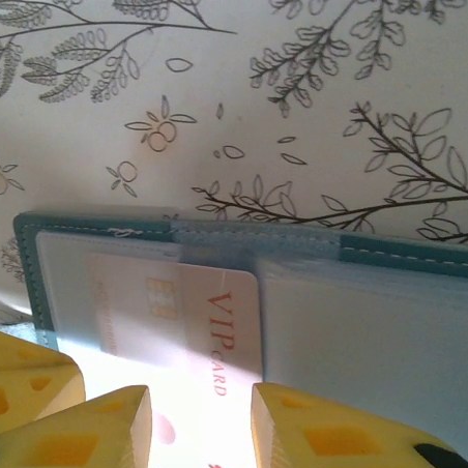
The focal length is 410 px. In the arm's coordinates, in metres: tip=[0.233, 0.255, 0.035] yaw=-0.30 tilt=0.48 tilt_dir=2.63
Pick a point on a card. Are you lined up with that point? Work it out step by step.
Card: pixel (204, 322)
Going straight down, the gripper lands at: (229, 363)
Error right in the picture ≈ -0.007 m
Error up in the picture ≈ 0.010 m
Picture right, in the arm's axes = (cos(yaw), sin(yaw)) = (cos(-0.30), sin(-0.30)) = (0.955, -0.296)
Picture up, in the arm's axes = (-sin(yaw), cos(yaw)) = (0.296, 0.955)
Move = error right · picture right + error up · picture up = -0.007 · (0.955, -0.296) + 0.010 · (0.296, 0.955) = (-0.004, 0.012) m
New position = tip + move = (0.233, 0.255) + (-0.004, 0.012) = (0.229, 0.267) m
Distance to move = √((-0.004)² + 0.012²) = 0.013 m
Lined up (within 0.02 m)? 0.013 < 0.02, so yes
